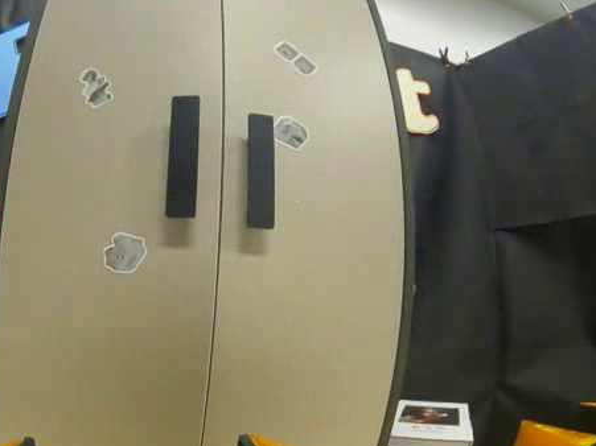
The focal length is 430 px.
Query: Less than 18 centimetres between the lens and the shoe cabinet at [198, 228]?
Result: no
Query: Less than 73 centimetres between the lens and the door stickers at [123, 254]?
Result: yes
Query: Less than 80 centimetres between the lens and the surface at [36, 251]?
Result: yes
